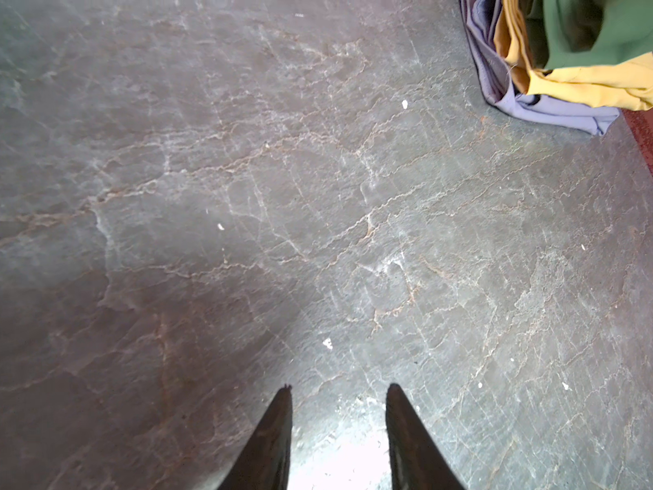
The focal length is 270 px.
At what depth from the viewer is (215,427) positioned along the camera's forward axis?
0.123 metres

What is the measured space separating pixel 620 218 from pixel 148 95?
0.489m

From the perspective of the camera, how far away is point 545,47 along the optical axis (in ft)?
0.795

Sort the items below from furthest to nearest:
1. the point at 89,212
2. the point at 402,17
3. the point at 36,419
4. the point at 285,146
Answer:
the point at 402,17
the point at 285,146
the point at 89,212
the point at 36,419

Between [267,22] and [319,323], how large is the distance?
0.188 meters

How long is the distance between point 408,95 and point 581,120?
0.827 feet

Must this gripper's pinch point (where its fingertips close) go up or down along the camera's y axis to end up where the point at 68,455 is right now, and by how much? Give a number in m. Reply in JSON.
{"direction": "down", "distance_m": 0.022}

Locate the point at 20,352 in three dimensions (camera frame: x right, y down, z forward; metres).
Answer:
(-0.112, 0.037, 0.107)

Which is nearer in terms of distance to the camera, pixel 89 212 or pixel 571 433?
pixel 89 212

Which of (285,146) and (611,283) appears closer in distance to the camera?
(285,146)

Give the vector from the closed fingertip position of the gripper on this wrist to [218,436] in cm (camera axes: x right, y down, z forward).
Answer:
(-5.1, 2.8, 2.7)

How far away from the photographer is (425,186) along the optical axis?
0.207 meters

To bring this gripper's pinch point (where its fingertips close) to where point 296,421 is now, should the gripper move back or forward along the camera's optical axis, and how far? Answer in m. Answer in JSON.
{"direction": "forward", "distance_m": 0.040}

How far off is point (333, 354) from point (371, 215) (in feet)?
0.277

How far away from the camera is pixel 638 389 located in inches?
9.81

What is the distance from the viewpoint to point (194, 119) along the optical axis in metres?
0.153

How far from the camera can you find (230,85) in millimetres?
166

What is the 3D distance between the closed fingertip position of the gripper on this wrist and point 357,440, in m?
0.067

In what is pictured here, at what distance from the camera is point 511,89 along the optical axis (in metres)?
0.248

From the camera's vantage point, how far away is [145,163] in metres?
0.139

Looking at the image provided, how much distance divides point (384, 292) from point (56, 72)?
0.642ft

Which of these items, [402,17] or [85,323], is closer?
[85,323]

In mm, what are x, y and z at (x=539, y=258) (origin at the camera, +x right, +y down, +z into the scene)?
(193, 12, 239)

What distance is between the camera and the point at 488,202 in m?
0.231

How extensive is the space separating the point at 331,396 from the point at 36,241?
0.143 m

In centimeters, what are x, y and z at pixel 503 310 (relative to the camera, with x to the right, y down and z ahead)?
(13.7, 4.8, 20.6)

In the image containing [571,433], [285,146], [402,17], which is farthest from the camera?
[402,17]
